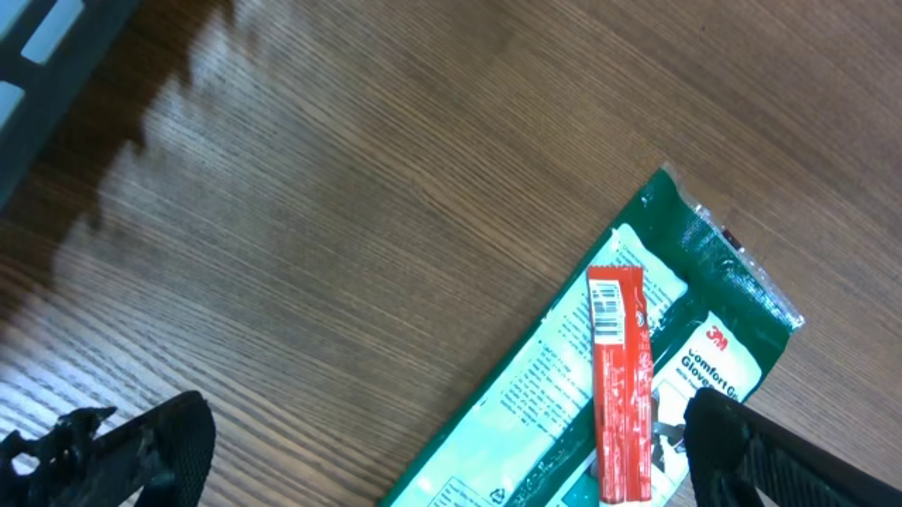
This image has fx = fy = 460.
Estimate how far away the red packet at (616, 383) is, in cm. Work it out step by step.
Real size ≈ 2.8 cm
Opposite edges: (595, 385), (650, 382)
Size in pixels = √((650 − 595)² + (385 − 382)²) = 55 px
Distance from the camera = focal length × real size / size in pixels = 460 × 2.8 / 55 = 23.4 cm
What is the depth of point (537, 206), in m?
0.24
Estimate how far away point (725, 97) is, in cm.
26.6
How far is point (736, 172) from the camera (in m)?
0.27
